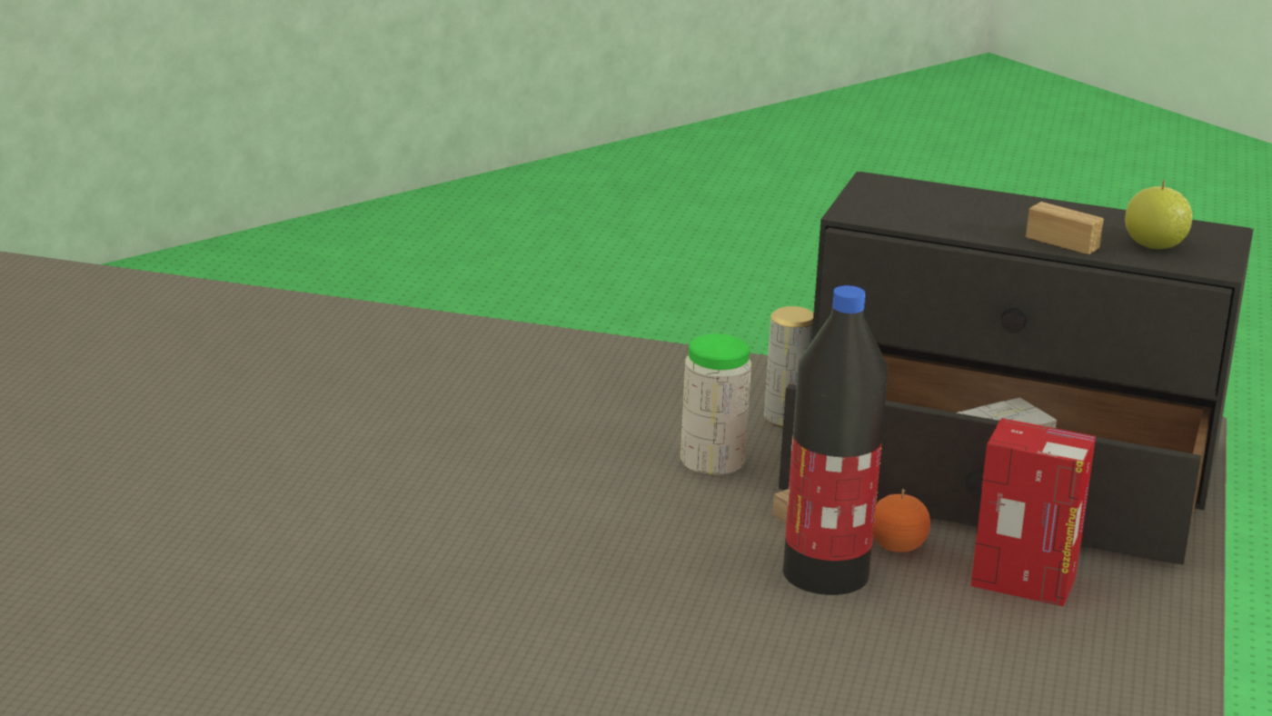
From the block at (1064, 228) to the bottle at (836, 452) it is 0.41 meters.
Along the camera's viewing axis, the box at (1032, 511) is 2.17 meters out.
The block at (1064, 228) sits 2.34 meters from the camera.
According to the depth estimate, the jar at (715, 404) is 2.38 meters from the camera.
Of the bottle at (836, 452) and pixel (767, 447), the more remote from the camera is pixel (767, 447).
